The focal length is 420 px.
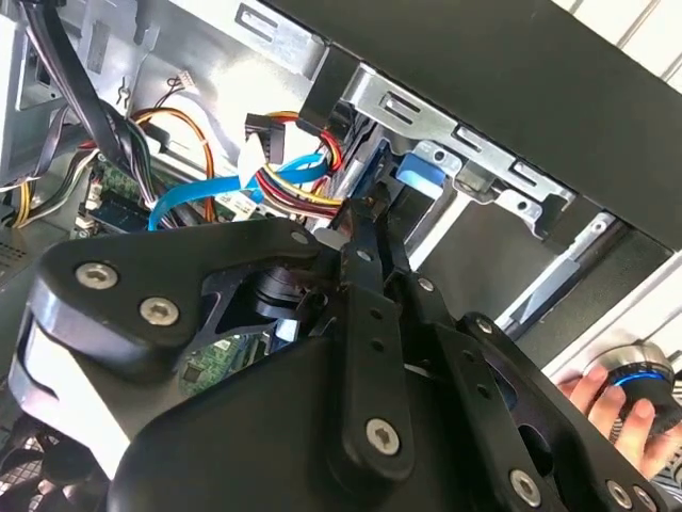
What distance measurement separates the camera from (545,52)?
11.0cm

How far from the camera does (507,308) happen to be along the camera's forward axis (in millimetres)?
161

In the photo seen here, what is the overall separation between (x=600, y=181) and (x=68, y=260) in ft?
0.455

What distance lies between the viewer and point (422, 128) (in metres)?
0.127

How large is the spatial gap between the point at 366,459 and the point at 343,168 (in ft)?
0.476

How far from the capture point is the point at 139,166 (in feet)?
0.756

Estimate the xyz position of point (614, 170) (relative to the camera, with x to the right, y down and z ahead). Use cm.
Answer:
(8.2, -2.5, 12.5)

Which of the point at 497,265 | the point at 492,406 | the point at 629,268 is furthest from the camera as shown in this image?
the point at 497,265

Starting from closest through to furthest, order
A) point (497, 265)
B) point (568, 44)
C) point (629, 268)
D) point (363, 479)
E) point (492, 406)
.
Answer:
1. point (363, 479)
2. point (492, 406)
3. point (568, 44)
4. point (629, 268)
5. point (497, 265)

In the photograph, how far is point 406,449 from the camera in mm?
63

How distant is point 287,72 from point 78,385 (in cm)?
25.6

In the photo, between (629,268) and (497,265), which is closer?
(629,268)

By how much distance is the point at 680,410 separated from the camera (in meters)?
0.353

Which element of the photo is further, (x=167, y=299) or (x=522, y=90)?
(x=522, y=90)

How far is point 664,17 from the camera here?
0.844 ft

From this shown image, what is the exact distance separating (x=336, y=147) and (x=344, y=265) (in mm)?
108

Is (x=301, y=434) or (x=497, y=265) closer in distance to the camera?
(x=301, y=434)

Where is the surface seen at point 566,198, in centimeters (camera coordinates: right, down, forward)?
(7.4, -1.8, 13.7)

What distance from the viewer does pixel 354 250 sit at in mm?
119

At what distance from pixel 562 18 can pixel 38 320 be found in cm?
13.2

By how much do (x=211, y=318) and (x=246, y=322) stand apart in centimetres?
1.3

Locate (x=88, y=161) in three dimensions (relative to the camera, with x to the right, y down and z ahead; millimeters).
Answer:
(-177, -66, 297)

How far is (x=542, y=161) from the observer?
0.125m
